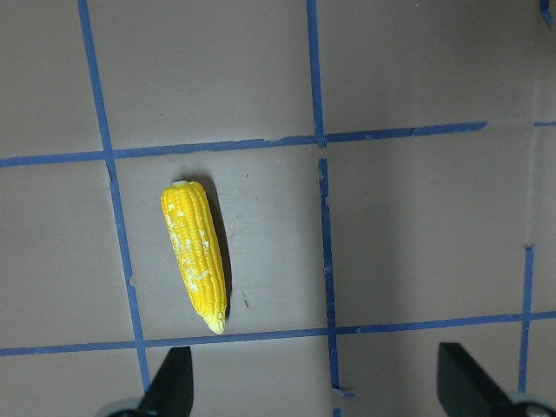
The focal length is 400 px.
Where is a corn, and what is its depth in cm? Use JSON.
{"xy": [184, 201], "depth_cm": 41.7}
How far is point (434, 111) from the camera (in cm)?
44.1
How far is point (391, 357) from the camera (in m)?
0.508
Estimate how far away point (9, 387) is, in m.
0.517
